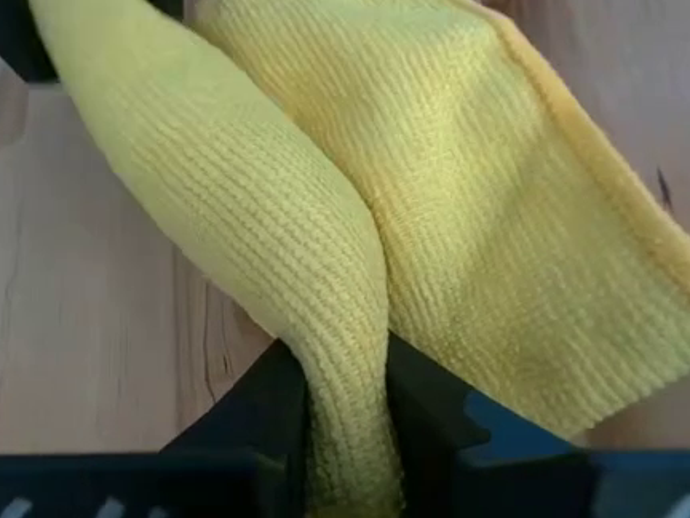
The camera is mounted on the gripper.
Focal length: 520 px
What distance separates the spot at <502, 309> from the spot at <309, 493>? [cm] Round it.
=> 5 centimetres.
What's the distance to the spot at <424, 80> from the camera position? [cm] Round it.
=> 12 centimetres.
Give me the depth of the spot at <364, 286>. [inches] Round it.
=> 4 inches.
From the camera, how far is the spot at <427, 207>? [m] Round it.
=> 0.11 metres.
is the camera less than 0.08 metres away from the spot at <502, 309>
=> No.
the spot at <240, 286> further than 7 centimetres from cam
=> Yes.
